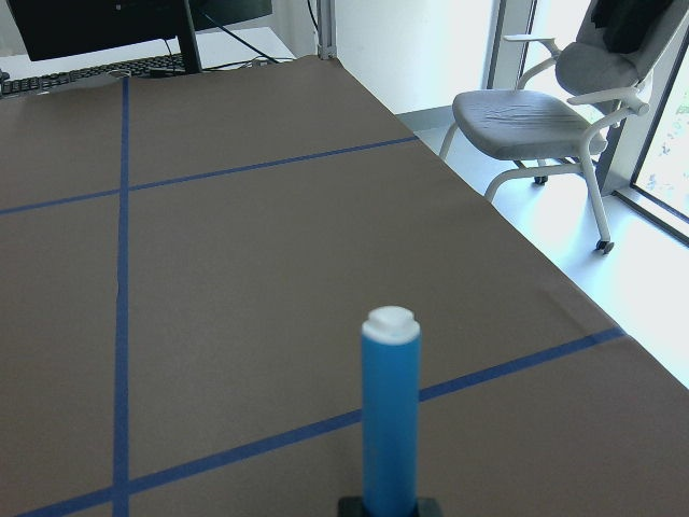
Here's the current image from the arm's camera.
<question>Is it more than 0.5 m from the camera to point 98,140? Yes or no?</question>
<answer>yes</answer>
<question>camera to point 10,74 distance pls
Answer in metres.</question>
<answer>about 1.23 m</answer>
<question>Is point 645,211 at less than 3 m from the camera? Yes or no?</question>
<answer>yes</answer>
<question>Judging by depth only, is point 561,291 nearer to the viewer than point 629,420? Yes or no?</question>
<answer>no</answer>
